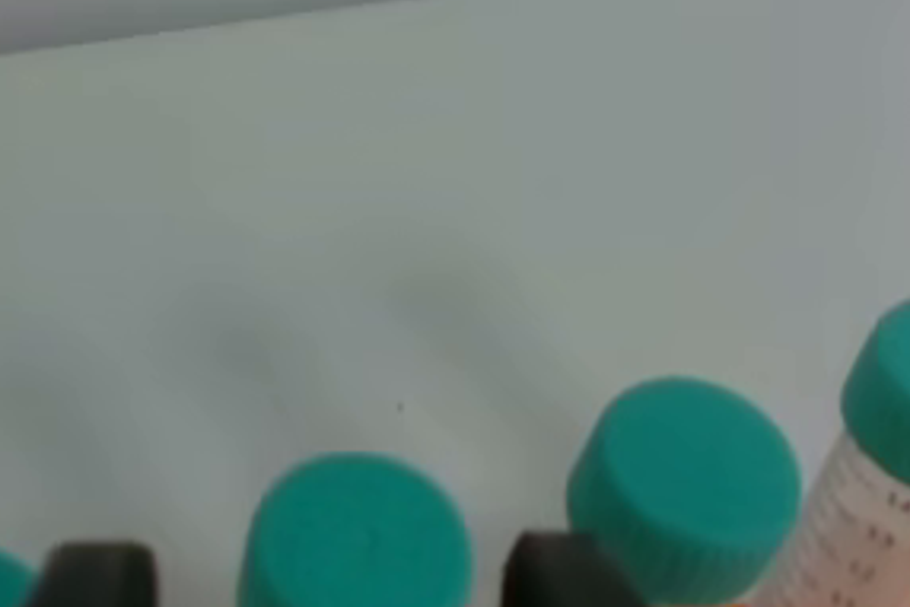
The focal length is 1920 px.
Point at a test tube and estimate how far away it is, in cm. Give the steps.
Pixel: (682, 491)
Endpoints: (607, 411), (765, 568)
Span in the image = sqrt((765 - 607)**2 + (568 - 411)**2) = 223 px
True span ~ 2.2 cm
Depth = focal length * true span / span in the image = 1920 * 2.2 / 223 = 18.9 cm
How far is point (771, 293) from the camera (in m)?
0.404
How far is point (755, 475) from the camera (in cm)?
19.7
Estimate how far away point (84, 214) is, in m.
0.396
